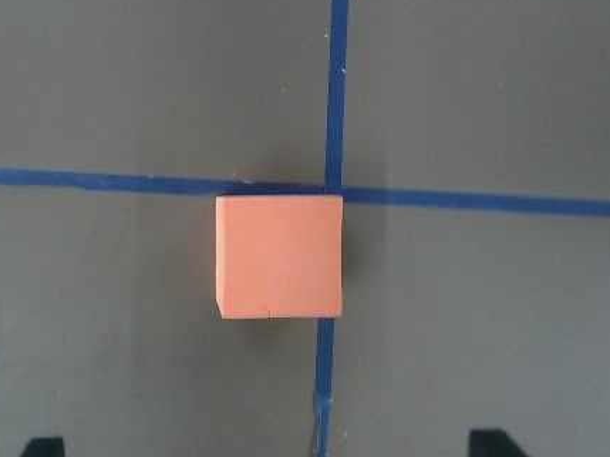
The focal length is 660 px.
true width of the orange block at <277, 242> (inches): 2.4
